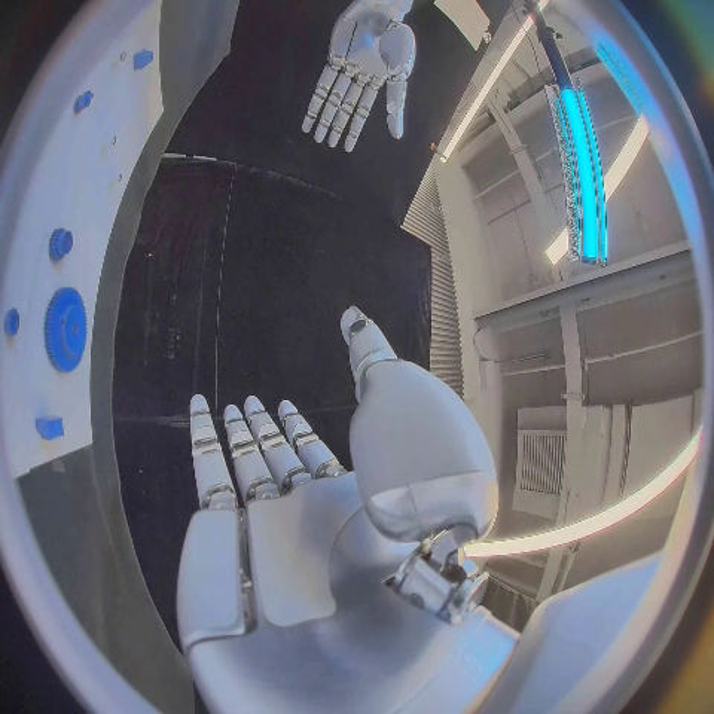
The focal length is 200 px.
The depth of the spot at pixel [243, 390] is 0.701 meters.
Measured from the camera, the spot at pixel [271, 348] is 0.750 meters away.
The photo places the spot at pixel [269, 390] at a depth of 0.749 meters.
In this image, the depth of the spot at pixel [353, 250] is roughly 0.908 meters.
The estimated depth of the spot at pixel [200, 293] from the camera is 0.606 meters.
